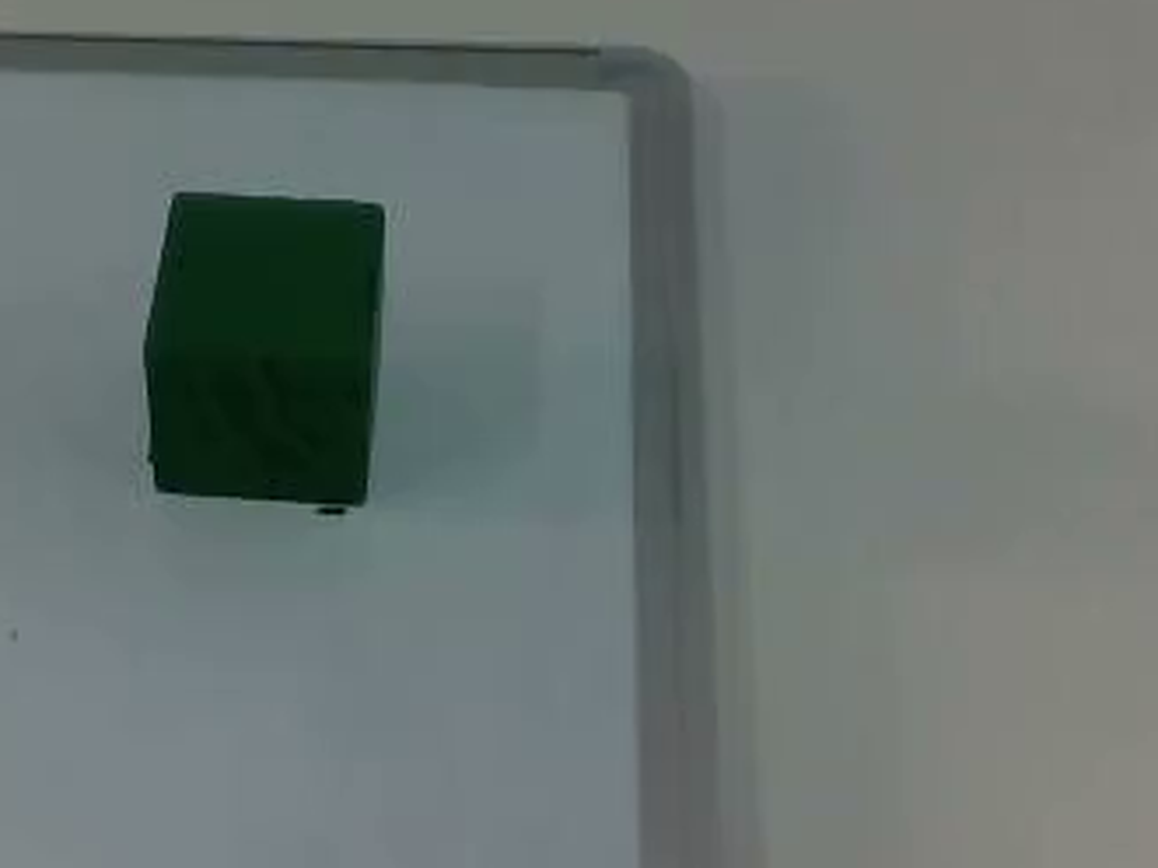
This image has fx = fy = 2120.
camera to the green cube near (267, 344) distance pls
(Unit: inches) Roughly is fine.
18in
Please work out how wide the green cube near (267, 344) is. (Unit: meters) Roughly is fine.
0.05m
